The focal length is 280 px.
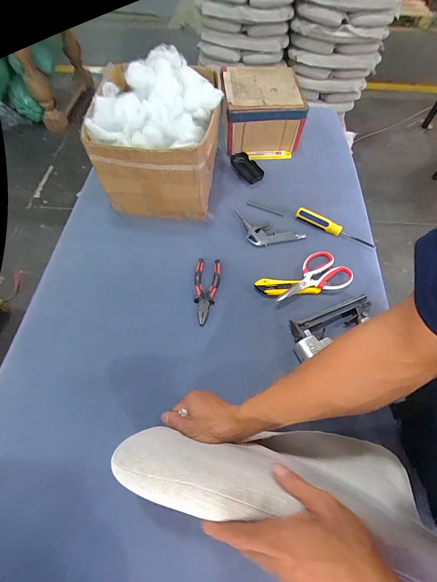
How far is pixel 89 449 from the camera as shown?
0.455 meters

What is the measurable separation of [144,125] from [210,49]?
4.060 feet

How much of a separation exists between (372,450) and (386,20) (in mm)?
1598

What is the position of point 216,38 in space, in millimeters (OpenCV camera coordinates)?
(-11, -1222, 1331)

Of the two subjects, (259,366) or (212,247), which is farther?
(212,247)

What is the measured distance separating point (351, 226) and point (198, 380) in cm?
51.5

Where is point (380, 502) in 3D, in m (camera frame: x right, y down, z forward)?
(0.228, 0.297, 0.387)

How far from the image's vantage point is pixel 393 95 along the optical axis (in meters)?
2.056

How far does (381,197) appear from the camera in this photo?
1.755 metres

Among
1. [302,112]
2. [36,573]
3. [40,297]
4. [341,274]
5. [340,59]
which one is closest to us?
[36,573]

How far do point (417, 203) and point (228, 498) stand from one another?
6.707 ft

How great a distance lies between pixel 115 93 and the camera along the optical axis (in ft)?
2.052

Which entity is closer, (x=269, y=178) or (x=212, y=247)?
(x=212, y=247)

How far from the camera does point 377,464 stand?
41.6 centimetres

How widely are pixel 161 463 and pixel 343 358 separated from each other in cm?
22.6

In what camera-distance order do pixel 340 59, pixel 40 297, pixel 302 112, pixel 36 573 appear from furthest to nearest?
pixel 340 59, pixel 302 112, pixel 40 297, pixel 36 573

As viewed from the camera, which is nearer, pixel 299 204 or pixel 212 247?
pixel 212 247

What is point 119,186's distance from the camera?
24.48 inches

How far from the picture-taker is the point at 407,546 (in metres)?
0.249

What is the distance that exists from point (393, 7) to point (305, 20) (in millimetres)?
345

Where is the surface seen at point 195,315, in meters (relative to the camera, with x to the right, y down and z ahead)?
(-0.048, 0.050, 0.570)

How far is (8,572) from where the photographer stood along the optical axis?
0.376m

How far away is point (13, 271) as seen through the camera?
60.05 inches
